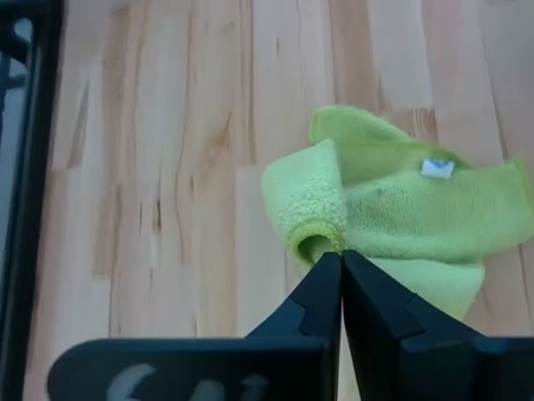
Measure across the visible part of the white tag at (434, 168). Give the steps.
True size ≈ 2.1 cm
Opposite edges: (422, 167), (452, 170)
Size in the image = sqrt((452 - 422)^2 + (170 - 167)^2) = 30 px
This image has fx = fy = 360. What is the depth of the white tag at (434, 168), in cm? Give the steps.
Depth = focal length * true size / size in the image = 360 * 2.1 / 30 = 25.2 cm
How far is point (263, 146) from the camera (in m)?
0.324
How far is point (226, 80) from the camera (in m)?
0.348
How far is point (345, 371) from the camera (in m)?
0.270
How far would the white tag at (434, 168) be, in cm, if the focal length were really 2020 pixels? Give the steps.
Depth = focal length * true size / size in the image = 2020 * 2.1 / 30 = 141.4 cm
